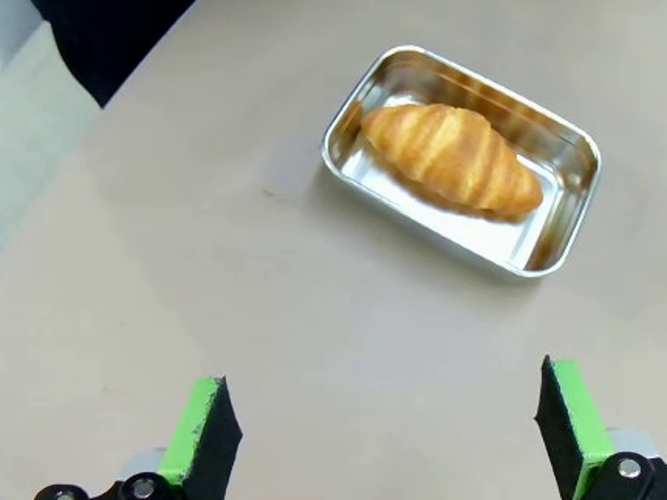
Does the golden croissant-shaped bread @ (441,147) measure more than 3 cm in width? -> yes
Relative to the metal tray @ (531,248), how far left/right, up/down and forward/back is the golden croissant-shaped bread @ (441,147), using the camera's directions? Report lengths in cm. -> 7.2 cm to the left, 7.4 cm up, 1.7 cm back
